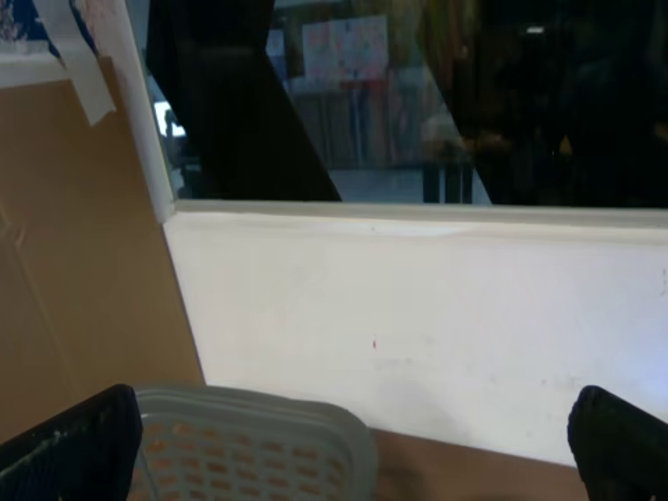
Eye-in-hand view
The surface at (454, 388) appears at a camera distance of 0.667 meters.
The distance from the camera to the surface at (476, 28) is 0.518 meters.
The surface at (327, 354) appears at a camera distance of 0.730 meters.
